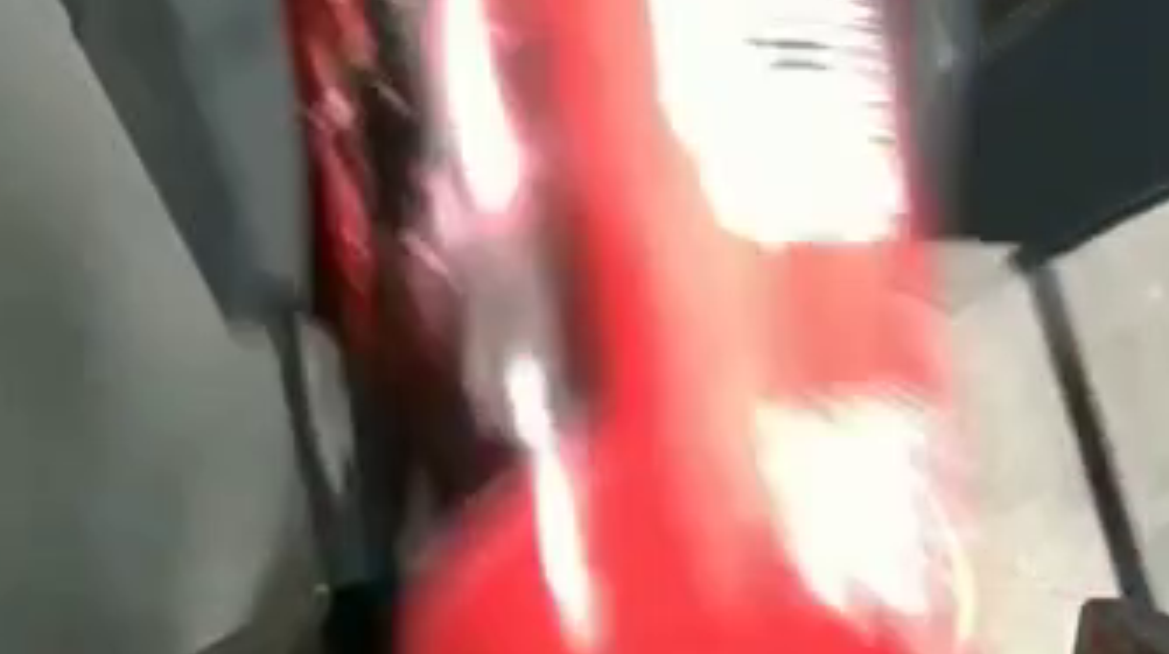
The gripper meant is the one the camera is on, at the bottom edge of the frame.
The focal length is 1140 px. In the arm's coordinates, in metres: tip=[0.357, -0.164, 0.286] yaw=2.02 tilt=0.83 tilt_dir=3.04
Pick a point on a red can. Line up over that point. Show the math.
Red can: pixel (624, 347)
Going straight down, the gripper lands at: (711, 648)
Gap right in the image ~ -0.022 m
Gap up in the image ~ 0.018 m
Image right, in the arm's axes = (cos(yaw), sin(yaw)) = (cos(2.02), sin(2.02)) = (-0.434, 0.901)
Image up, in the arm's axes = (-sin(yaw), cos(yaw)) = (-0.901, -0.434)
Move = gap right * image right + gap up * image up = -0.022 * (-0.434, 0.901) + 0.018 * (-0.901, -0.434) = (-0.007, -0.028) m
Target = tip + move = (0.357, -0.164) + (-0.007, -0.028) = (0.350, -0.192) m
Length of the move = sqrt((-0.007)**2 + (-0.028)**2) = 0.029 m
Lined up to begin with (within 0.02 m)? 0.029 >= 0.02, so no
